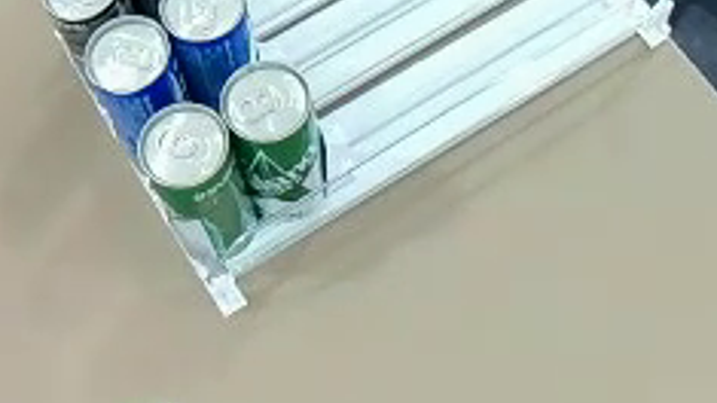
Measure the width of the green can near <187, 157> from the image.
I'd say 1.8 inches.
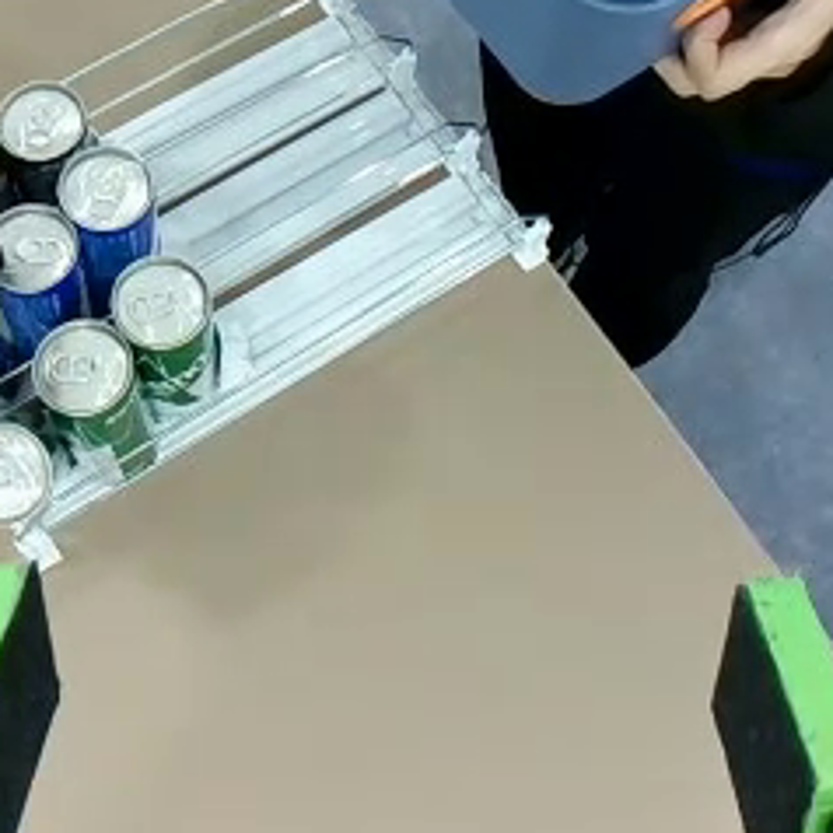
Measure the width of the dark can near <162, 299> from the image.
I'd say 1.9 inches.
